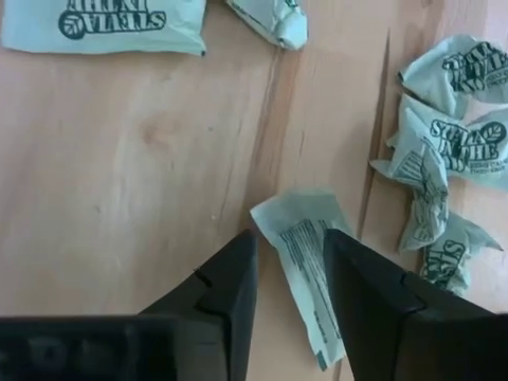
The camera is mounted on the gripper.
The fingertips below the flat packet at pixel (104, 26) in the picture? Yes.
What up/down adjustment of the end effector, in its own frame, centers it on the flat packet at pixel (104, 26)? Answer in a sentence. The TCP, moving up or down in the end effector's frame to center on the flat packet at pixel (104, 26), needs to go 6.5 centimeters up.
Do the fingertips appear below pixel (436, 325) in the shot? No.
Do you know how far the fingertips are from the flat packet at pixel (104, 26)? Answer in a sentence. The distance separating the flat packet at pixel (104, 26) from the fingertips is 9.2 centimeters.
